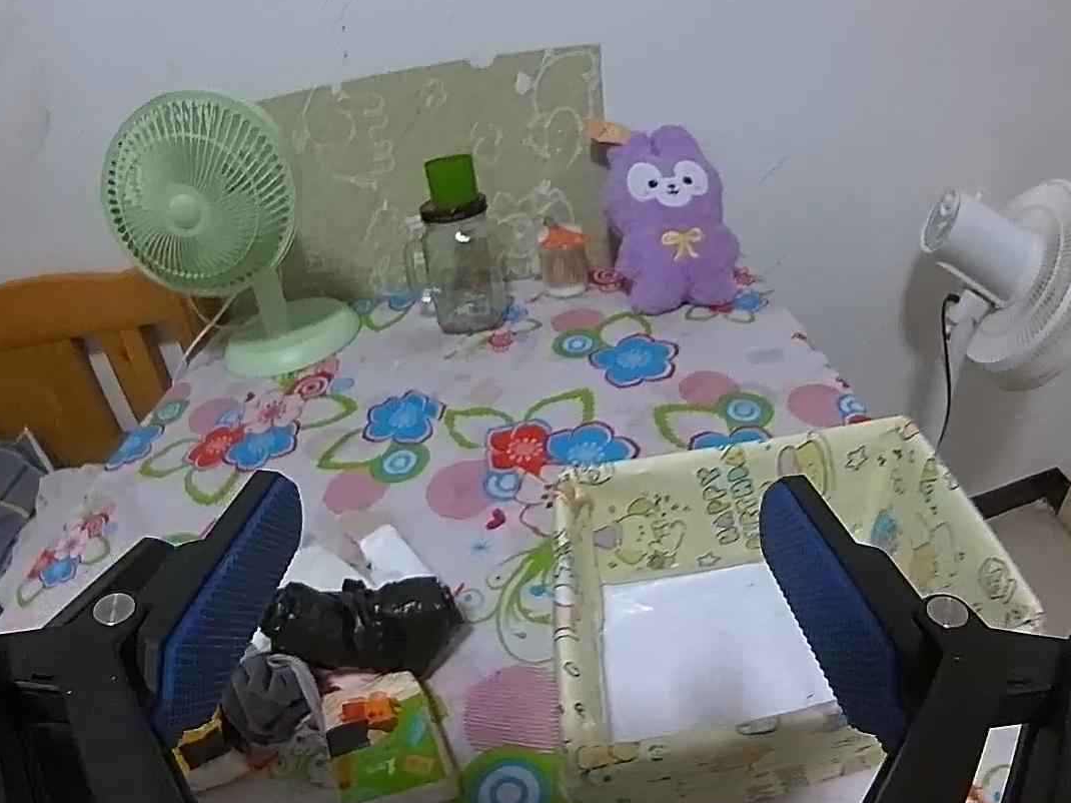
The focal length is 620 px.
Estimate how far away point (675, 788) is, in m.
0.170
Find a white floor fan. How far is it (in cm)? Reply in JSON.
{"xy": [1037, 264], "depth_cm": 56.9}
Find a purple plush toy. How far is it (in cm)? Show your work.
Location: (665, 192)
Edge pixels: (617, 231), (722, 208)
Apparent size = √((722 - 617)² + (231 - 208)²) = 107 px
Actual size ≈ 11.9 cm
Depth = focal length × actual size / apparent size = 620 × 11.9 / 107 = 69.0 cm
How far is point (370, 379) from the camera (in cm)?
60.3
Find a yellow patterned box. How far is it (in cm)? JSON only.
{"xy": [682, 513], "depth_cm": 29.9}
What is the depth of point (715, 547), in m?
0.307
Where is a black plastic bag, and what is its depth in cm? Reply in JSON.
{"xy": [403, 626], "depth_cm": 27.8}
